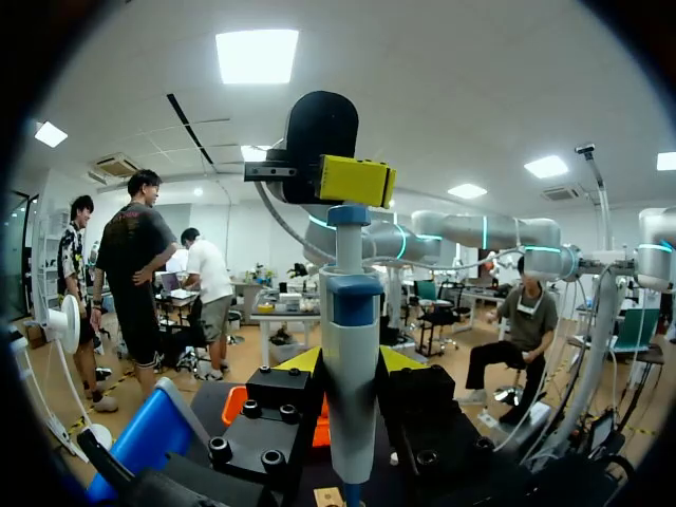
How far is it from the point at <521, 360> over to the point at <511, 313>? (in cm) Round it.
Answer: 42 centimeters.
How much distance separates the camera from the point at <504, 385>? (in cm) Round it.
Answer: 166 centimeters.
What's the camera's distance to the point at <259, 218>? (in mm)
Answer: 4857 millimeters.
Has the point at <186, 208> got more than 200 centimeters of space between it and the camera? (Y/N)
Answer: Y.
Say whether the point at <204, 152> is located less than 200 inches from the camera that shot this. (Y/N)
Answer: Y.
